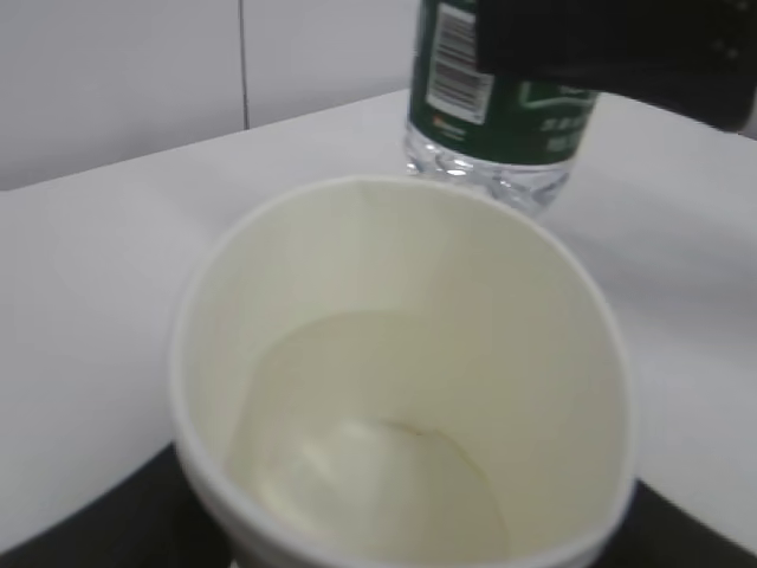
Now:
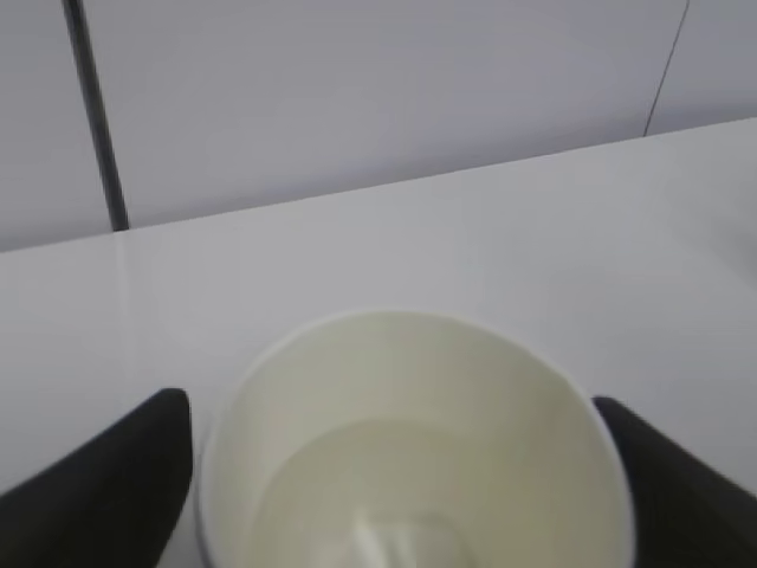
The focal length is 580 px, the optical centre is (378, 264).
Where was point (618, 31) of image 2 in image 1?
[165, 21]
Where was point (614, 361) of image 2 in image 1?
[71, 406]
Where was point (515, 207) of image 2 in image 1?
[40, 229]
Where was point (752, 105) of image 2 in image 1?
[360, 89]
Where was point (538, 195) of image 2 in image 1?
[80, 210]
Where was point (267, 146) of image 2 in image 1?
out of view
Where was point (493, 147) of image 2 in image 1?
[42, 157]
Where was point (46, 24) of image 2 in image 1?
out of view
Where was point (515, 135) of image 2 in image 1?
[69, 141]
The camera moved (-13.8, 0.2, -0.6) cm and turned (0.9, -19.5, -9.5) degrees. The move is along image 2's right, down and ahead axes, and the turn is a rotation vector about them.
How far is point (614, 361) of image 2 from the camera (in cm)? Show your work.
In image 1: (71, 406)
Lens distortion: small
With the camera's turn undone = (71, 406) rotated by (-0.9, 19.5, 9.5) degrees = (274, 368)
Disparity in x = 274 - 614 = -340 px
Pixels from centre = 274 - 378 = -104 px
Depth = (focal length * move right - pixels from centre * move ahead) / disparity = (580 * (-13.8) - (-104) * (-0.6)) / (-340) = (-8004 - 62.4) / (-340) = -8066.4 / (-340) = 23.7 cm
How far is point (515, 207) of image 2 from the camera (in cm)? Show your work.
In image 1: (40, 229)
Lens distortion: small
With the camera's turn undone = (40, 229) rotated by (-0.9, 19.5, 9.5) degrees = (276, 208)
Disparity in x = 276 - 515 = -239 px
Pixels from centre = 276 - 378 = -102 px
Depth = (focal length * move right - pixels from centre * move ahead) / disparity = (580 * (-13.8) - (-102) * (-0.6)) / (-239) = (-8004 - 61.2) / (-239) = -8065.2 / (-239) = 33.7 cm
